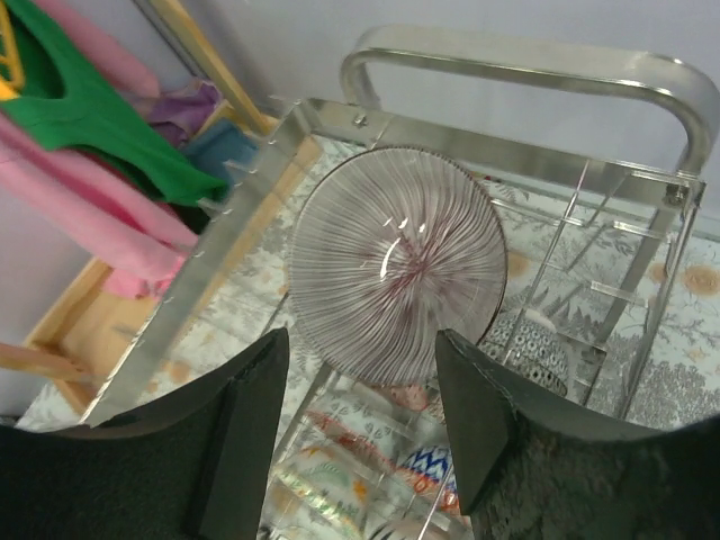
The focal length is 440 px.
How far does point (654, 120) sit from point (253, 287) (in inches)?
22.86

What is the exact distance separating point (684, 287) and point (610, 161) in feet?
1.313

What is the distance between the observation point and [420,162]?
0.712ft

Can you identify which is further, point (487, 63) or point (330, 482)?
point (330, 482)

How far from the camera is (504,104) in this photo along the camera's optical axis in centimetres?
55.5

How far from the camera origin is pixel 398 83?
61.8 cm

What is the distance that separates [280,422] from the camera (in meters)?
0.619

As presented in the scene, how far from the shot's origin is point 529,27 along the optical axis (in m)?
0.441

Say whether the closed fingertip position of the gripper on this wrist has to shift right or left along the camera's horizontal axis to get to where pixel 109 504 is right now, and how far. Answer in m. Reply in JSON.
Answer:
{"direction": "left", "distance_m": 0.030}

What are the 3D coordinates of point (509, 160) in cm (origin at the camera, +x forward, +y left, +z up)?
(25.4, -8.4, 6.7)

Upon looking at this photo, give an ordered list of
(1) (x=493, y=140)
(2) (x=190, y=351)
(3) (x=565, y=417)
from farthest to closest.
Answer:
(2) (x=190, y=351)
(1) (x=493, y=140)
(3) (x=565, y=417)

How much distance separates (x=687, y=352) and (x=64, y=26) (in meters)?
0.896

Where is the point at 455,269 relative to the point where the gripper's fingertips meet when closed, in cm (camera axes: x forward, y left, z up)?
(7.8, -4.7, 2.2)

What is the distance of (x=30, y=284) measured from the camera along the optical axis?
744 millimetres

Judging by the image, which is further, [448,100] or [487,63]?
[448,100]

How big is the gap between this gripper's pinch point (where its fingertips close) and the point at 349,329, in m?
0.083

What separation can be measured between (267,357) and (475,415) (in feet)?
0.177

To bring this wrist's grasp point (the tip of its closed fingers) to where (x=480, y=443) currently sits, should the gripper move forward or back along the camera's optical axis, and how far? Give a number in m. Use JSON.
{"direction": "back", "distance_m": 0.058}

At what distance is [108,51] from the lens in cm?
66.2

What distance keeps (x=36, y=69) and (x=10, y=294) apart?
44.2 cm

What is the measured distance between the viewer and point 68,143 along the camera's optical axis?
1.364 feet

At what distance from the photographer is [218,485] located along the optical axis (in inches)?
3.11

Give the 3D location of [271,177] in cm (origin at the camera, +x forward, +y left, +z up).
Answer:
(31.4, 6.6, 7.0)

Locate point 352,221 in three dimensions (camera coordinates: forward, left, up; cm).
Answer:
(23.8, 0.6, 2.9)

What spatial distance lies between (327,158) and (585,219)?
17.02 inches

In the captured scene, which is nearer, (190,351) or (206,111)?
(190,351)

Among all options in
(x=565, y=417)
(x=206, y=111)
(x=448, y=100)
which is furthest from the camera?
(x=206, y=111)
